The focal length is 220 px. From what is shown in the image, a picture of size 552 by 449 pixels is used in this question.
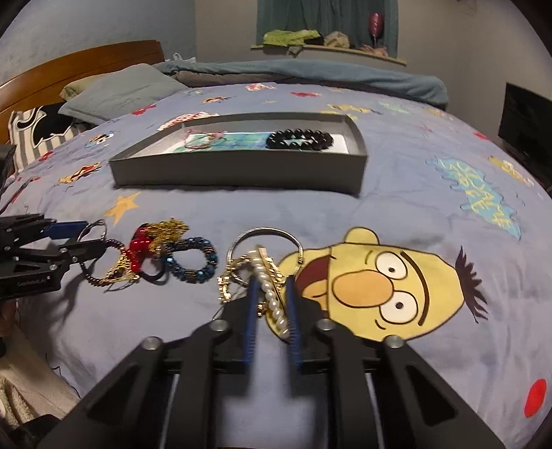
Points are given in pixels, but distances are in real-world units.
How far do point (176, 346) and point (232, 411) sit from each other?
4.9 cm

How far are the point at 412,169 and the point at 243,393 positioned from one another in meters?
0.277

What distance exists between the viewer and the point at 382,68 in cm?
164.6

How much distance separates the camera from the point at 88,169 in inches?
12.46

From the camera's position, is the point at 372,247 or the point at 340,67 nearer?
the point at 372,247

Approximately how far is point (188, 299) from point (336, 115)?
1.044 ft

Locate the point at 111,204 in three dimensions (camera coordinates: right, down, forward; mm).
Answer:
(-188, -24, 203)

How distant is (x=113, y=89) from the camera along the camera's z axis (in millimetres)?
702

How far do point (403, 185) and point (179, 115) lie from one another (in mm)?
605

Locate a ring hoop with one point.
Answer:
(266,235)

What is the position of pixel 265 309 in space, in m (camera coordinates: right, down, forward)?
(-0.006, 0.047, 0.117)

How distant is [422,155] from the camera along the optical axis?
0.889ft

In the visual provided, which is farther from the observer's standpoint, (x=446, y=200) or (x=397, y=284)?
(x=446, y=200)

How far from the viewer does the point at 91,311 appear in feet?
0.378

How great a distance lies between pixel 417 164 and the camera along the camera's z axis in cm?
24.2

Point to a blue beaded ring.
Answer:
[192,258]

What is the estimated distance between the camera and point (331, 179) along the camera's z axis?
17.6 cm

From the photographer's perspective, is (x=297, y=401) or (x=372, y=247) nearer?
(x=297, y=401)

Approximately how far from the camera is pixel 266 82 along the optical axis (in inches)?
40.44

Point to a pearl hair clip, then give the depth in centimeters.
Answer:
(273, 300), 11.4 centimeters
